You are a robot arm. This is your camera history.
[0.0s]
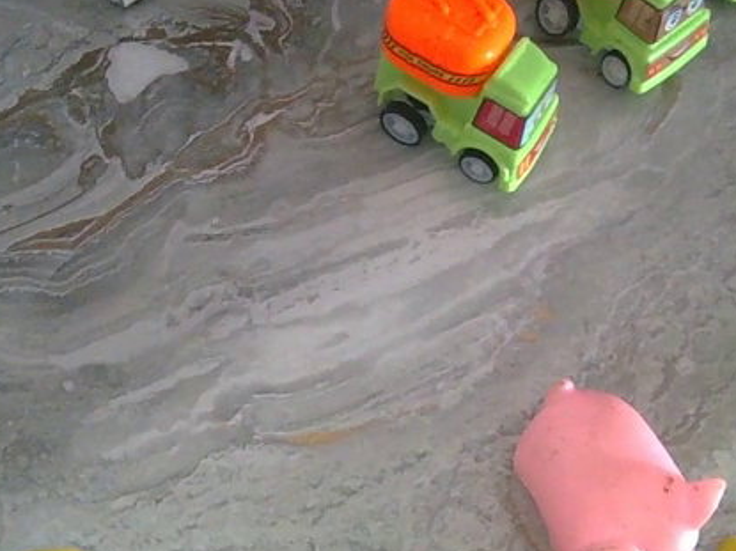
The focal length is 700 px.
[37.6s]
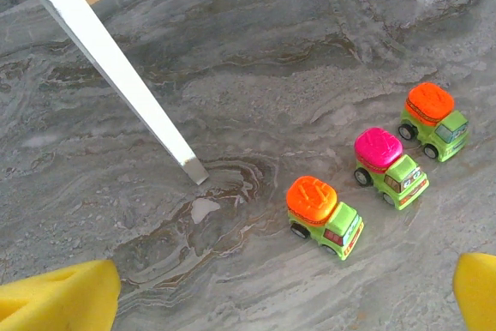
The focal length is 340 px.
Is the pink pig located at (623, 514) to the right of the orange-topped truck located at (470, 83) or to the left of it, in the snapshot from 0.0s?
Right.
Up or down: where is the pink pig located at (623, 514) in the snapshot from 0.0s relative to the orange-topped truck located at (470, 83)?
Down.
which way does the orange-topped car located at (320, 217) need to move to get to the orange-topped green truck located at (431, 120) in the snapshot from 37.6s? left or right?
Right.
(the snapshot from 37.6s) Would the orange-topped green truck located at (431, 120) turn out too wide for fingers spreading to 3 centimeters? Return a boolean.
True
